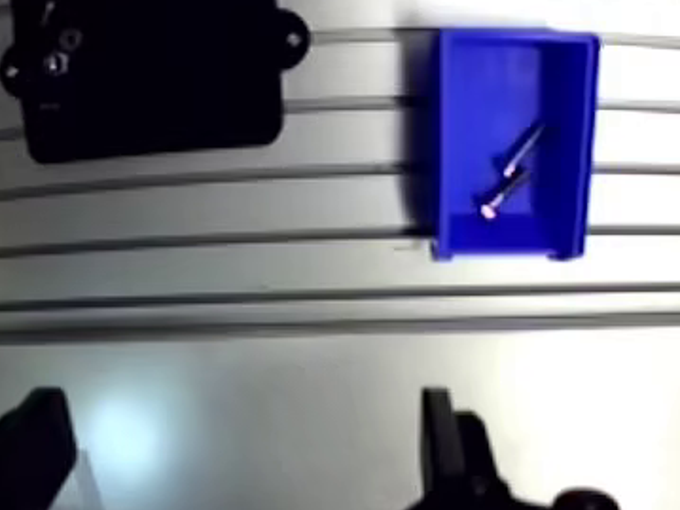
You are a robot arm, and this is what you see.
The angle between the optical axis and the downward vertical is 19 degrees.
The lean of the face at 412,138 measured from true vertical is 90 degrees.
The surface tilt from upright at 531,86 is 88 degrees.
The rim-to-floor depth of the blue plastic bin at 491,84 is 73 millimetres.
